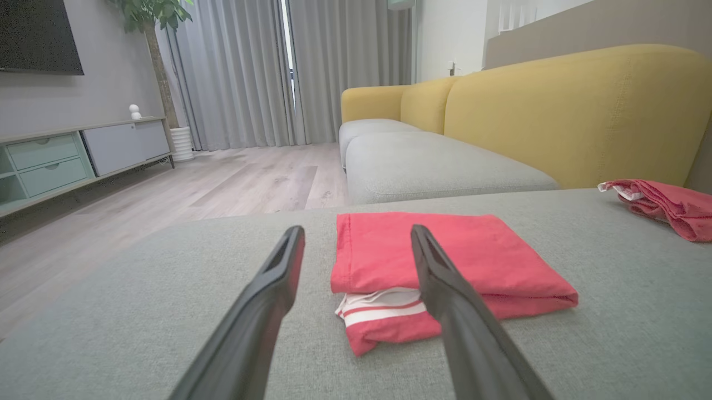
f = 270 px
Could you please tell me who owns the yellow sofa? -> I can't tell who owns the sofa from a photo.
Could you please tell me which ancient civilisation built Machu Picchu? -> The Inca
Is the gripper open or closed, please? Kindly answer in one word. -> Open
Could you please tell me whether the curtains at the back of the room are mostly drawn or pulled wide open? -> The curtains are mostly drawn, with just a narrow gap between them.
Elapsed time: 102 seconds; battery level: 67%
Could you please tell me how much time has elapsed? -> 102 seconds
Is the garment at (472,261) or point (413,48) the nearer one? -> the garment at (472,261)
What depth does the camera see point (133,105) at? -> approximately 2.39 m
